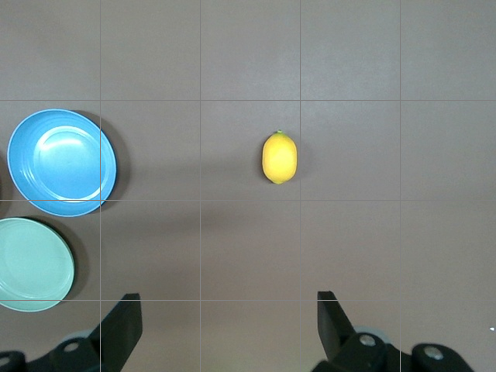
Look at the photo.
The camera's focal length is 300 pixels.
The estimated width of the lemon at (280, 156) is 2.4 inches.
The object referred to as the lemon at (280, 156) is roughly 3.6 inches long.
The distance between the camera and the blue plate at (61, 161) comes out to 21.8 inches.
